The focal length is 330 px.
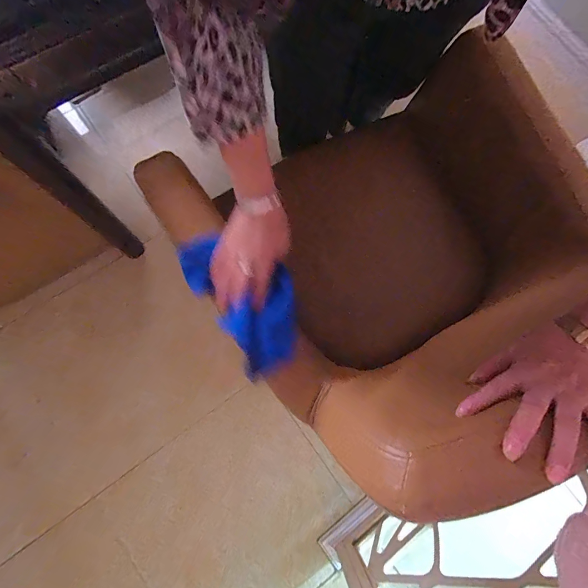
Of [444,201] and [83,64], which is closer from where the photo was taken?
[83,64]

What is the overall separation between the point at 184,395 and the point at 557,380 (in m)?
1.007

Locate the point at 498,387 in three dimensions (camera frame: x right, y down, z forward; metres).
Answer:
(0.211, 0.096, 0.335)

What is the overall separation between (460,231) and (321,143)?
43.2cm

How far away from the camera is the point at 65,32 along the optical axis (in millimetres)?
484

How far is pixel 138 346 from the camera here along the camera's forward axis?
3.571 ft

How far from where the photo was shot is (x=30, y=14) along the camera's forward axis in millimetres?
447

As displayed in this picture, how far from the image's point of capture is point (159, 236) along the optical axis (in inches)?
46.18

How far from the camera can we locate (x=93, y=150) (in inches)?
54.51

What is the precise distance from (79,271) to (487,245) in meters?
1.241

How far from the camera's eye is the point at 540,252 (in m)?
0.563

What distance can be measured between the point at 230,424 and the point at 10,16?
1018 millimetres

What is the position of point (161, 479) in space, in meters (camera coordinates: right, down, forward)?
(-0.404, 0.567, 0.992)

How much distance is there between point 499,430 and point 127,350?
3.540ft

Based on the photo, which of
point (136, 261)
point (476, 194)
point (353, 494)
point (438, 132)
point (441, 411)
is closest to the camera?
point (441, 411)

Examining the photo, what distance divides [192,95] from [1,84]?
0.397m

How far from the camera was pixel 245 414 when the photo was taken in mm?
1063

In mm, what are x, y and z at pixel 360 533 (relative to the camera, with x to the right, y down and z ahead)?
(191, 683, 929)

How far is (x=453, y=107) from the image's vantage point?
2.547ft

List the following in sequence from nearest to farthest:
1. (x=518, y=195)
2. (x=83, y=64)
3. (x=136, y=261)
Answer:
(x=83, y=64) → (x=518, y=195) → (x=136, y=261)

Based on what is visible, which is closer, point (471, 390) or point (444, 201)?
point (471, 390)

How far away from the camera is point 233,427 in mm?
1048

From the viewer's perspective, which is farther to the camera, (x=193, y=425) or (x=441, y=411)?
(x=193, y=425)
